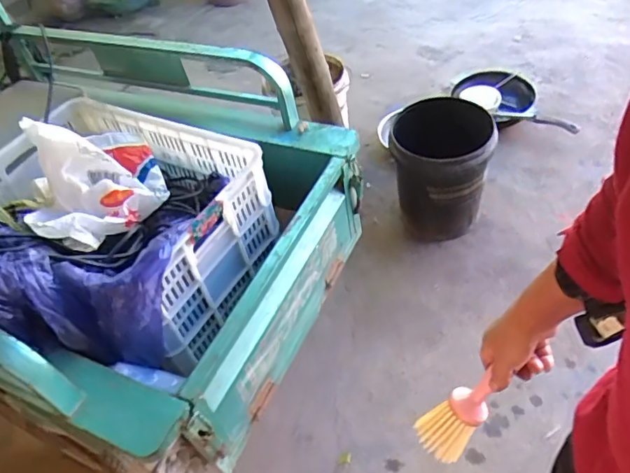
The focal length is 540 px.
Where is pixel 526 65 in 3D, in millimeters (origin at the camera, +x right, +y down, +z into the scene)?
(945, -766, 2399)

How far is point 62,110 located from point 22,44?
1.265 ft

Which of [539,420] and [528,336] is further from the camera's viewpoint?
[539,420]

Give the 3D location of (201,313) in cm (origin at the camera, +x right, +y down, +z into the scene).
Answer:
(-23.2, 15.7, 110.0)

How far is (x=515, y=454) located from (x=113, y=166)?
3.803ft

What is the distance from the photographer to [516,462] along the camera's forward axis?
1.308m

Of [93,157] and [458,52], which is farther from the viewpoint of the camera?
[458,52]

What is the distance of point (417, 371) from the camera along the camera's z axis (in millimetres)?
1482

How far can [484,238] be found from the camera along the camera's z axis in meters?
1.799

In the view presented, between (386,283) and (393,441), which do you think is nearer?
(393,441)

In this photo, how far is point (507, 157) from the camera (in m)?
1.982

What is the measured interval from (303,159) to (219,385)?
555 mm

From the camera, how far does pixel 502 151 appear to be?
6.528 feet

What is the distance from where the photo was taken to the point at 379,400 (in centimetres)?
144.5

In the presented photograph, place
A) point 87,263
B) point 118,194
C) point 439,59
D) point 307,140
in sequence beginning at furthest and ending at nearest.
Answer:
point 439,59
point 307,140
point 118,194
point 87,263

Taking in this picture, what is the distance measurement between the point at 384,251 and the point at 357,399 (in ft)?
1.782

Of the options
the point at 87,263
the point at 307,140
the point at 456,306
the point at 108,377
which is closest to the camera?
the point at 108,377

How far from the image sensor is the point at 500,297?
160.2 centimetres

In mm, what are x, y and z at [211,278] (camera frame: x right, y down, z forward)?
(-211, 85, 1089)

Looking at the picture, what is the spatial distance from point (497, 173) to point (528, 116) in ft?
1.111

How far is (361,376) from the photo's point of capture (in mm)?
1508

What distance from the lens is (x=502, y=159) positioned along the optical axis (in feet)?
6.474

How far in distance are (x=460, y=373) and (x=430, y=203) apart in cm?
53.5
